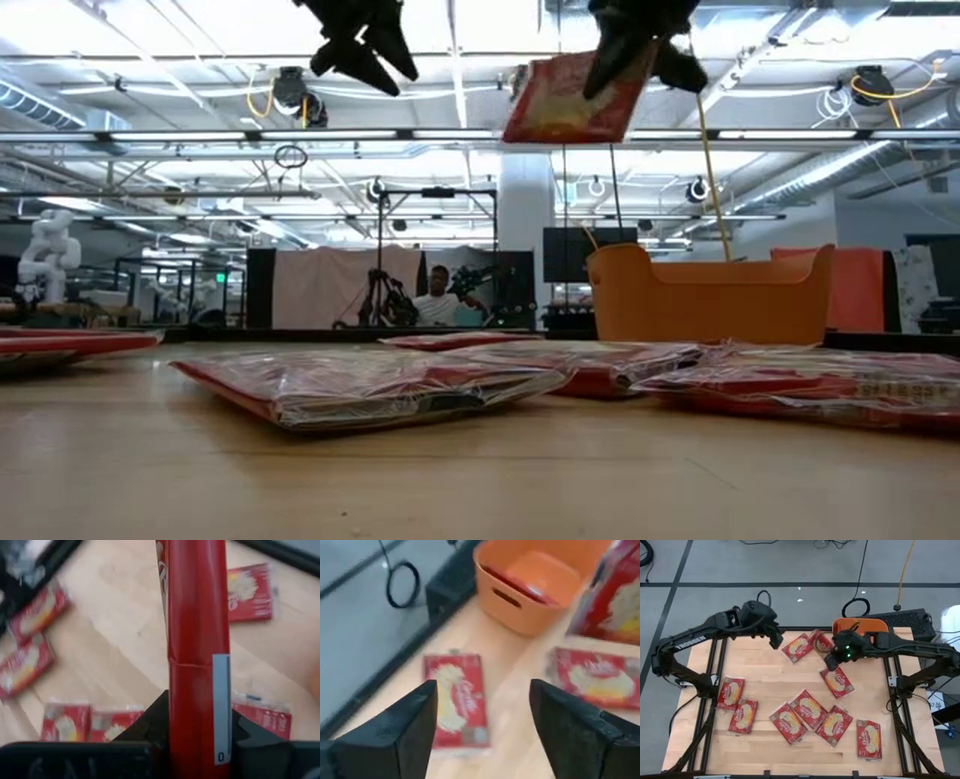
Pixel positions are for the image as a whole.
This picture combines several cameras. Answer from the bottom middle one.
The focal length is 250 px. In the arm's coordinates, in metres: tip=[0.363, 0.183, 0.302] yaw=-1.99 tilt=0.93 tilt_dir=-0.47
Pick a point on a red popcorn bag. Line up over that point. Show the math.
Red popcorn bag: at (455, 698)
Where the gripper would land: (459, 771)
Gap right in the picture ≈ -0.008 m
Gap up in the picture ≈ 0.106 m
Picture right, in the arm's axes = (cos(yaw), sin(yaw)) = (cos(-1.99), sin(-1.99)) = (-0.407, -0.913)
Picture up, in the arm's axes = (-sin(yaw), cos(yaw)) = (0.913, -0.407)
Move = gap right × picture right + gap up × picture up = -0.008 × (-0.407, -0.913) + 0.106 × (0.913, -0.407) = (0.100, -0.036) m
Target = tip + move = (0.363, 0.183) + (0.100, -0.036) = (0.463, 0.147) m
Length of the move = √(0.100² + (-0.036)²) = 0.106 m
Lined up to begin with (within 0.02 m)? 0.106 ≥ 0.02, so no
